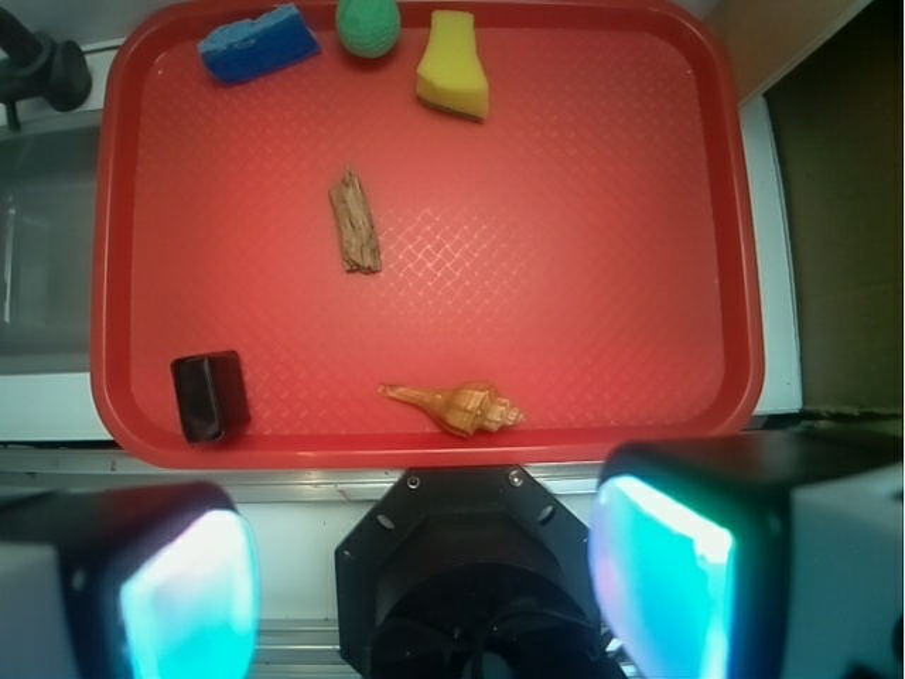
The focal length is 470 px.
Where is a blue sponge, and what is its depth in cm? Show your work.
Pixel: (258, 43)
Opposite edges: (204, 64), (308, 28)
Span in the image = sqrt((308 - 204)**2 + (64 - 28)**2) = 110 px
Actual span ~ 6.9 cm
Depth = focal length * actual span / span in the image = 470 * 6.9 / 110 = 29.5 cm
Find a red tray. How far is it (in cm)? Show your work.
Pixel: (594, 283)
Opposite edges: (96, 234), (752, 234)
Span in the image = 752 - 96 = 656 px
Actual span ~ 40.6 cm
Depth = focal length * actual span / span in the image = 470 * 40.6 / 656 = 29.1 cm
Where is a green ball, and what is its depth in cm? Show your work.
Pixel: (368, 26)
Opposite edges: (337, 29), (400, 29)
Span in the image = 400 - 337 = 63 px
Actual span ~ 3.9 cm
Depth = focal length * actual span / span in the image = 470 * 3.9 / 63 = 29.1 cm
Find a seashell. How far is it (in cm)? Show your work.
Pixel: (456, 408)
Opposite edges: (450, 390), (451, 433)
Span in the image = sqrt((451 - 450)**2 + (433 - 390)**2) = 43 px
Actual span ~ 2.5 cm
Depth = focal length * actual span / span in the image = 470 * 2.5 / 43 = 27.3 cm
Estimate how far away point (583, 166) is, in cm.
29.5
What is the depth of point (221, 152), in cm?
29.0
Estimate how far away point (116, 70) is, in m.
0.282
